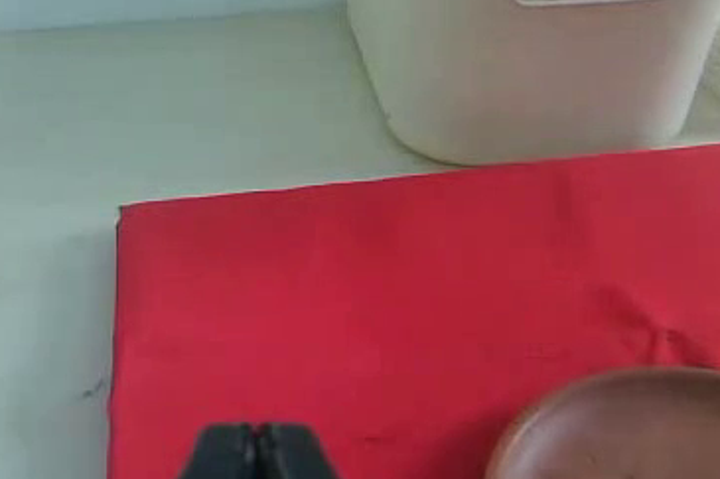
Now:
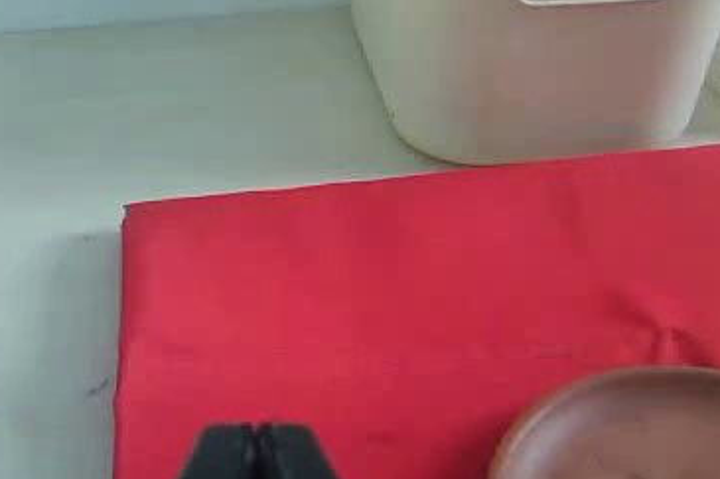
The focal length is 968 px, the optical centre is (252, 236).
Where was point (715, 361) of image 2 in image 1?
[711, 362]
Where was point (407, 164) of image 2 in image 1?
[404, 165]
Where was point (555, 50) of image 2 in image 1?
[550, 50]
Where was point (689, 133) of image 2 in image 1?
[685, 133]
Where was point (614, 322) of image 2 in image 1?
[610, 323]
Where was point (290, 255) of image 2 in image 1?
[286, 256]
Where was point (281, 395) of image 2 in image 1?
[276, 397]
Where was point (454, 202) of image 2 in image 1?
[450, 202]
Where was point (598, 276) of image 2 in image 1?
[594, 277]
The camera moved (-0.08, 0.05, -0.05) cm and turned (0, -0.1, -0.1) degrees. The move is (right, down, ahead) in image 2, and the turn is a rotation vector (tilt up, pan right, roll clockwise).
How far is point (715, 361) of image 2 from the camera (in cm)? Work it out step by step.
Match in image 1: (711, 362)
Lens distortion: small
Without the rotation = (711, 362) rotated by (0, 0.1, 0.1) degrees = (713, 363)
Shift in x = 713 - 715 = -2 px, too small to triangulate
Estimated depth ≈ 35.4 cm
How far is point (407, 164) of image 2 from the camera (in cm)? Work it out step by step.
Match in image 1: (404, 165)
Lens distortion: small
Without the rotation = (404, 165) rotated by (0, 0.1, 0.1) degrees = (406, 165)
Shift in x = 406 - 407 = -1 px, too small to triangulate
Estimated depth ≈ 49.2 cm
